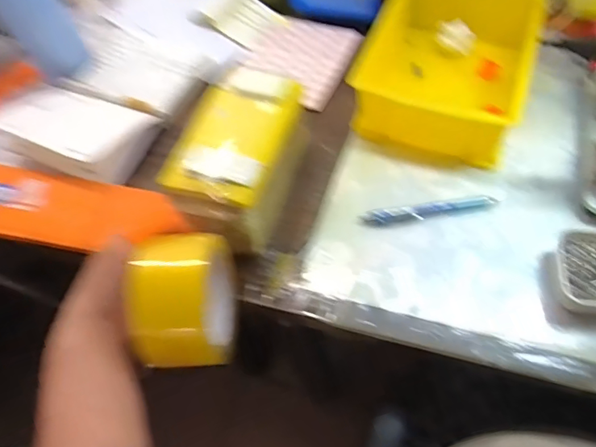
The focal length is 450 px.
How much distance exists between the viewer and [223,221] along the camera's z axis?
40.0 centimetres

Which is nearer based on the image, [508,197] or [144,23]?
[508,197]

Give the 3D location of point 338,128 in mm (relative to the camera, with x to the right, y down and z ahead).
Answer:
(51, -109, 533)

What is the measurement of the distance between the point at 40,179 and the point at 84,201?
0.056 metres

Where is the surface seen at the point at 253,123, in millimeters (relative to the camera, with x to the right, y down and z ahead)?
(-37, -90, 432)

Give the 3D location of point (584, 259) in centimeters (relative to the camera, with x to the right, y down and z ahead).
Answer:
(26.7, 3.3, 38.0)

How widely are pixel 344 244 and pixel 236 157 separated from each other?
0.133 meters

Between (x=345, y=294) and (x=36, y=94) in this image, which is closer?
(x=345, y=294)

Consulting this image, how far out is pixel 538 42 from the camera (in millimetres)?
490

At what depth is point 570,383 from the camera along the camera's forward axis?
343mm

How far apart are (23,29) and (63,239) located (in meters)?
0.259

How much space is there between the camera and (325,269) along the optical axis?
0.443 metres

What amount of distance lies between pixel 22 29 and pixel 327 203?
0.403 metres

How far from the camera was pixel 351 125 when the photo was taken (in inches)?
20.67

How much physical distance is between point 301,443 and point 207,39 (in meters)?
0.791

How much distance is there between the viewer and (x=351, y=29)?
0.625 m

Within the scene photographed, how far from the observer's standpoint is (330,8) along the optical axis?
0.630 m

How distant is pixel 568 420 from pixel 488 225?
0.224 m

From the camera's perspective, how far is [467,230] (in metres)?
0.442

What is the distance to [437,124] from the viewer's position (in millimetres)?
464

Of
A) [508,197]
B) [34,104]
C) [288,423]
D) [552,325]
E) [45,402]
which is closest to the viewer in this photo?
[45,402]

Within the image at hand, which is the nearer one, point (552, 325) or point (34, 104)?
point (552, 325)

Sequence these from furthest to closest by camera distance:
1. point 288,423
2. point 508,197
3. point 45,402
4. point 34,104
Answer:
point 288,423 > point 34,104 > point 508,197 > point 45,402
